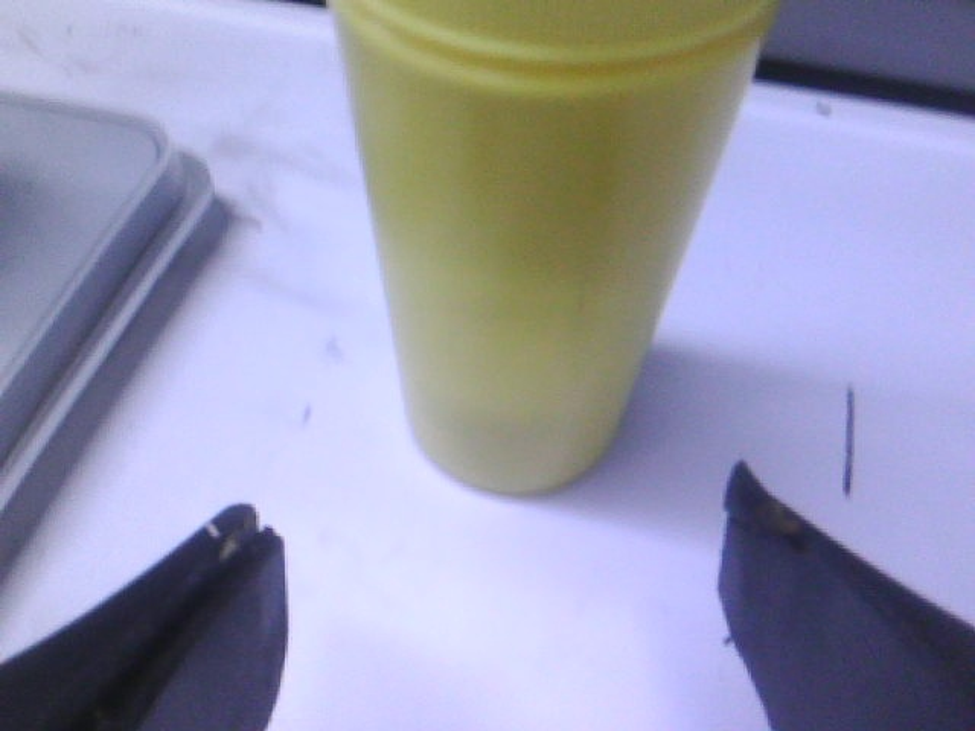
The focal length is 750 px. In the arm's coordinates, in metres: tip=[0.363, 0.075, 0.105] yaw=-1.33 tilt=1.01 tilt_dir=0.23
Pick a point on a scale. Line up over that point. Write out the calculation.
Scale: at (102, 201)
Spot straight below the gripper: (500, 693)
Error right in the image ≈ -0.114 m
Error up in the image ≈ 0.126 m
Image right, in the arm's axes = (cos(yaw), sin(yaw)) = (cos(-1.33), sin(-1.33)) = (0.238, -0.971)
Image up, in the arm's axes = (-sin(yaw), cos(yaw)) = (0.971, 0.238)
Move = error right * image right + error up * image up = -0.114 * (0.238, -0.971) + 0.126 * (0.971, 0.238) = (0.095, 0.141) m
New position = tip + move = (0.363, 0.075) + (0.095, 0.141) = (0.458, 0.216) m
Length of the move = sqrt(0.095^2 + 0.141^2) = 0.170 m
Already lined up (within 0.02 m)? 0.170 >= 0.02, so no
